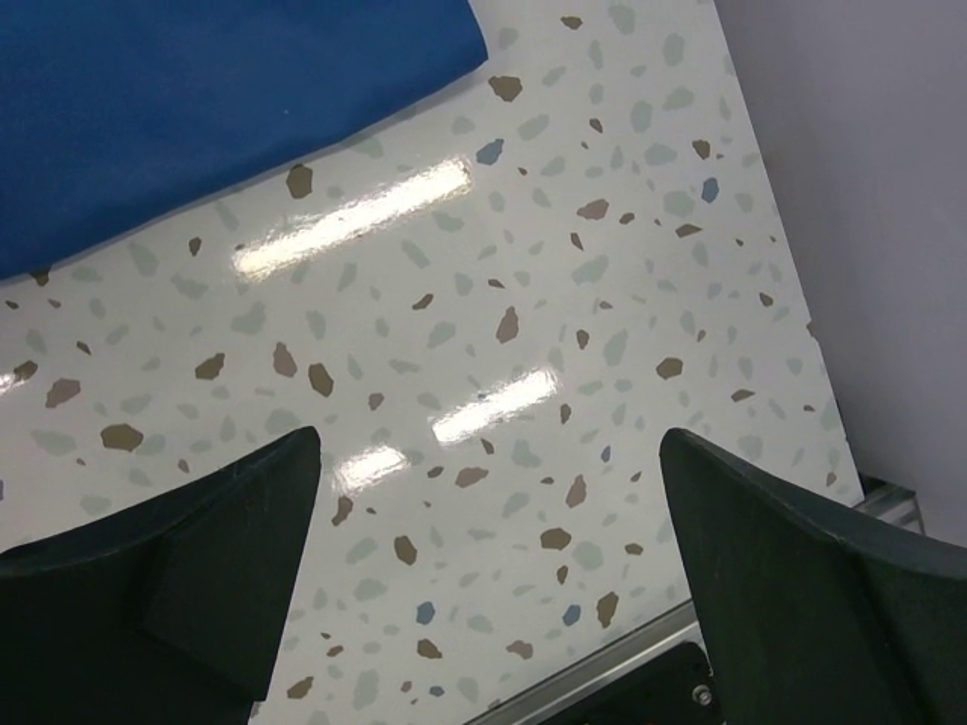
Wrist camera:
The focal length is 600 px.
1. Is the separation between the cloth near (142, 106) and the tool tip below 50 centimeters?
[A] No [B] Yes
[B]
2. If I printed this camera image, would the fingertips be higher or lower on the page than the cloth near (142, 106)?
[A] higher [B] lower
[B]
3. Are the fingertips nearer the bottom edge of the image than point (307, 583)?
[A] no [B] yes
[A]
